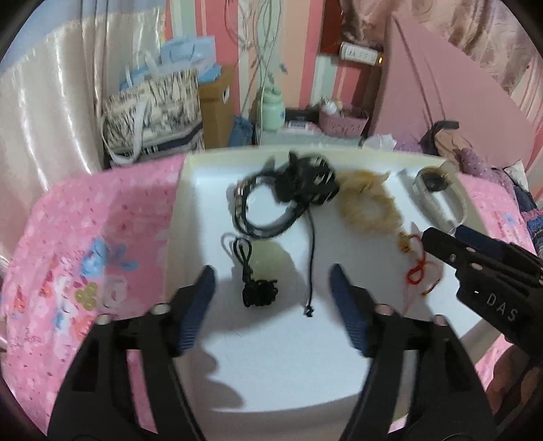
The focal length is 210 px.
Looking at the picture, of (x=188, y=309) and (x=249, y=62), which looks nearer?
(x=188, y=309)

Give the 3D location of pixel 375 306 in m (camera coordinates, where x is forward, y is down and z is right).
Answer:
(0.070, 0.036, 0.041)

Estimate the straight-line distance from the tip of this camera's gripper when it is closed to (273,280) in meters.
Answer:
0.014

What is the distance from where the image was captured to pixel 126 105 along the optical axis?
1.019ft

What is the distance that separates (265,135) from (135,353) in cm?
75.3

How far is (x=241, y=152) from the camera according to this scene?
184mm

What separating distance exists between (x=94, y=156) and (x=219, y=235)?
309 mm

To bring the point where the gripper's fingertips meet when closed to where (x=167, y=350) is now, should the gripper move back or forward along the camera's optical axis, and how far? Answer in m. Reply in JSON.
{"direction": "back", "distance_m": 0.079}

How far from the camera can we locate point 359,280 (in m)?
0.152

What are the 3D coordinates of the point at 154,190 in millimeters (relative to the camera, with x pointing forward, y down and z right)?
(184, -26, -116)

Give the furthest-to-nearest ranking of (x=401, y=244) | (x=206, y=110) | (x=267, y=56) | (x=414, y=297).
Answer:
(x=267, y=56), (x=206, y=110), (x=401, y=244), (x=414, y=297)

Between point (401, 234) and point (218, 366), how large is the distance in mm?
192

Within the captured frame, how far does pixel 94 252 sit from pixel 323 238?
201 millimetres

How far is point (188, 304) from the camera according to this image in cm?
7.6

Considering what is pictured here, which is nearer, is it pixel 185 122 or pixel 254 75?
pixel 185 122

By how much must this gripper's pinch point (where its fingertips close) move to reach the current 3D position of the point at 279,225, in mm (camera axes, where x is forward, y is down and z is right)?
(39, -27, 7)

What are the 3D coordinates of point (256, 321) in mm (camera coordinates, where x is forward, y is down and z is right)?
(133, 73, -10)

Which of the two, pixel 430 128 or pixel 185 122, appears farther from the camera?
pixel 430 128

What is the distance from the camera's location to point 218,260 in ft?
0.516

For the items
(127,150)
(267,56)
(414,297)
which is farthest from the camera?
(267,56)

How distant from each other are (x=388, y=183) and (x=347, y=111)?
69.5 cm

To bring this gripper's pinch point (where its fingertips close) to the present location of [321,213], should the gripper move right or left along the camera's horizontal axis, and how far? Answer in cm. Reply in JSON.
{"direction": "right", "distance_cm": 4.5}

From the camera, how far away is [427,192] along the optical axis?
0.613 ft

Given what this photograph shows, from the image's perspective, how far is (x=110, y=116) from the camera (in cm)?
31.1

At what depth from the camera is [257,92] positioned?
714mm

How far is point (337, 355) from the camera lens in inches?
4.73

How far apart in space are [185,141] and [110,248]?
1.123 feet
